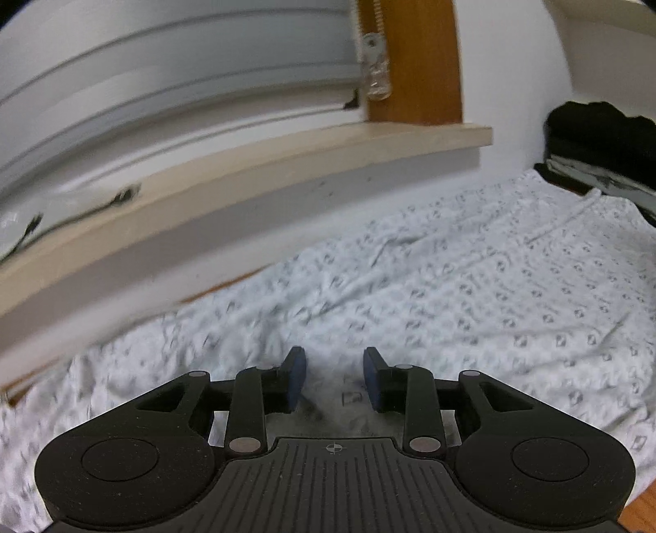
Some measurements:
- the point at (175, 63) camera depth: 8.7 inches
- closer: the point at (315, 114) or the point at (573, 413): the point at (573, 413)
- Euclidean the point at (570, 224)–the point at (175, 63): 19.7 inches
- sensor-to-point at (572, 400) distance: 5.3 inches
- straight-line distance the point at (425, 197) to the point at (572, 400): 11.8 inches
